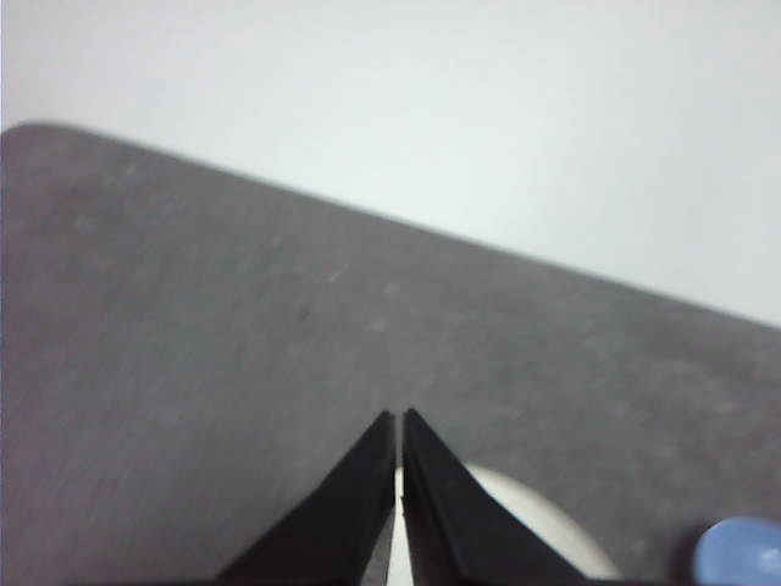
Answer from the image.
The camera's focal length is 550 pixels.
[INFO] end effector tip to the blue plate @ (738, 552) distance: 0.439m.
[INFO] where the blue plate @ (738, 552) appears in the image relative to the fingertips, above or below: Below.
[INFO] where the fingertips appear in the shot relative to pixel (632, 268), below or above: Below.
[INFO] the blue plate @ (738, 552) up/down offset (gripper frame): Down by 0.268m.
